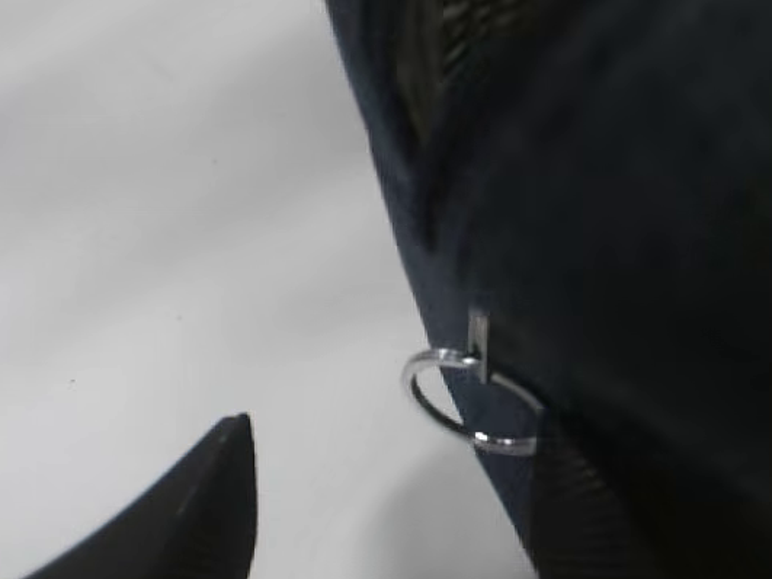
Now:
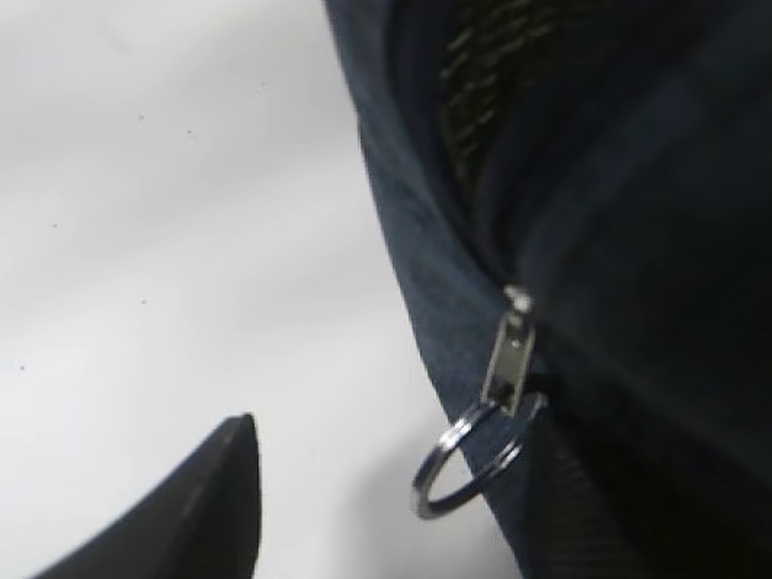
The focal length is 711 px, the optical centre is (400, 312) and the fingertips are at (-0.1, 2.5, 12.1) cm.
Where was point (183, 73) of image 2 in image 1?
[215, 102]
